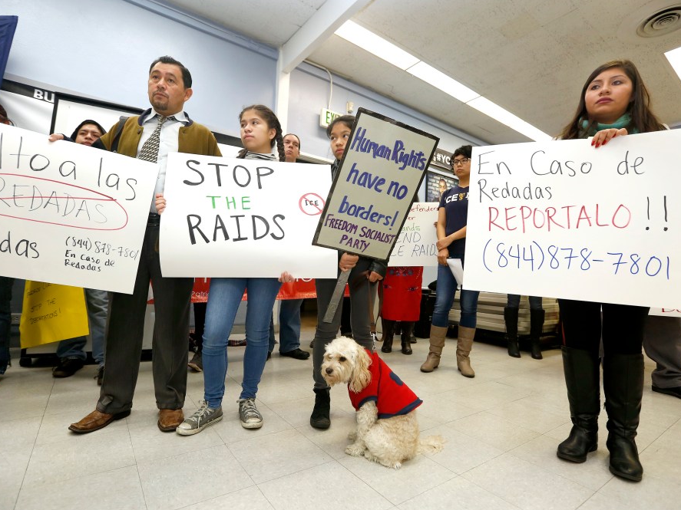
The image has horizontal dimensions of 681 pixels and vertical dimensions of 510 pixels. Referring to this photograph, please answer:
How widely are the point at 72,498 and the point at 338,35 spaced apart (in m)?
4.59

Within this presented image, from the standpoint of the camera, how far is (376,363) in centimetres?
136

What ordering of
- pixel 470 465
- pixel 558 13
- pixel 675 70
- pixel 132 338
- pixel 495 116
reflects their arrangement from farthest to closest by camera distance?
pixel 495 116 > pixel 675 70 > pixel 558 13 > pixel 132 338 > pixel 470 465

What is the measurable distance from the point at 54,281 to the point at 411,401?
4.80 feet

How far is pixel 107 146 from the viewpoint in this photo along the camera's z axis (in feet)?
5.12

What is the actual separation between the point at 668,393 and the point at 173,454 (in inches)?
114

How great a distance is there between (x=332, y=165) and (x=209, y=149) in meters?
0.63

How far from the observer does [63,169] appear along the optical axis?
1.37 m

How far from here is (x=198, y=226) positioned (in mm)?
1456

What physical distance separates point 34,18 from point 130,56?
72 centimetres

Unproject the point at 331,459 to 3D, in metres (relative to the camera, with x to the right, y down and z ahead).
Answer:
(-0.04, 0.77, 1.28)

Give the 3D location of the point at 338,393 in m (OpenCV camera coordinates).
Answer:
(-0.01, 0.82, 2.02)

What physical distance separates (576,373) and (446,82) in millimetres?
4847

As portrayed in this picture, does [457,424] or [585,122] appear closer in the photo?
[585,122]

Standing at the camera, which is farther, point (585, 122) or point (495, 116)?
point (495, 116)

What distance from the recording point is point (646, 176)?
116 centimetres

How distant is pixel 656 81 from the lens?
15.8ft

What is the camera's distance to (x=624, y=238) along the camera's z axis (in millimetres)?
1178

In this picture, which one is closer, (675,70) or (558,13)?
(558,13)

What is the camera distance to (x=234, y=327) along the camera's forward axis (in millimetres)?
3775

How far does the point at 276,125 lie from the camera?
170 centimetres

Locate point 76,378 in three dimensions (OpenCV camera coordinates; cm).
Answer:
(-168, 79, 214)

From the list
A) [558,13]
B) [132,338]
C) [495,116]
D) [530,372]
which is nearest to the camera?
[132,338]
